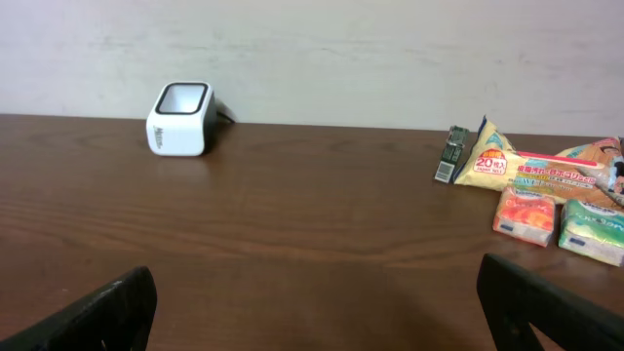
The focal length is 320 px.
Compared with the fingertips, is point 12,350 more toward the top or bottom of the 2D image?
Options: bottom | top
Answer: bottom
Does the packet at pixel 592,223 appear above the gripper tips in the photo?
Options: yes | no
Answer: yes
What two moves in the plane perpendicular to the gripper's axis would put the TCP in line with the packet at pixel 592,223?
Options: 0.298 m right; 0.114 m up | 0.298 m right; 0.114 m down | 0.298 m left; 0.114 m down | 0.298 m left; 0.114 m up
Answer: 0.298 m right; 0.114 m down
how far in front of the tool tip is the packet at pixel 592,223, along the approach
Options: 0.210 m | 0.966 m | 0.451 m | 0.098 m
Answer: 0.210 m
